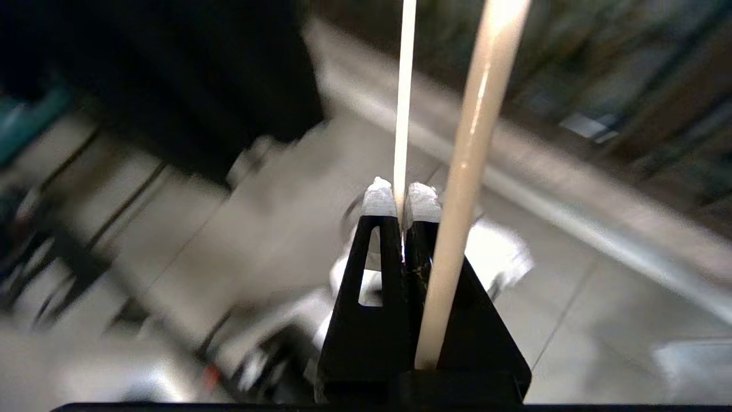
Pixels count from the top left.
Prompt: When you look at this picture and think about how far things are from the camera, which would you say is nearer, point x=162, y=126 or point x=627, y=357? Reply in plain English.
Response: Should be point x=162, y=126.

Prompt: Compare the depth of point x=673, y=125 and point x=520, y=221. Which is farther? Reply in plain English.
Response: Point x=520, y=221.

Prompt: Could you estimate how far point x=142, y=255 is from the camera? (in inches) Reply in plain English.
Response: Looks like 55.6 inches.

Prompt: Would you say point x=659, y=28 or point x=707, y=182 is farther from the camera? Reply in plain English.
Response: Looks like point x=707, y=182.

Prompt: Find the real distance, not the image one, between point x=520, y=221 and point x=659, y=28. (in inches) Reply in plain English.
Response: Straight line: 27.1 inches.

Prompt: What is the distance between point x=162, y=126 and point x=142, y=255, measured point to point? (in inches) Reply in plain English.
Response: Roughly 38.9 inches.

Prompt: What is the direct line distance between point x=673, y=125 and point x=627, y=357? (in inches) Reply in plain English.
Response: Estimated: 27.0 inches.

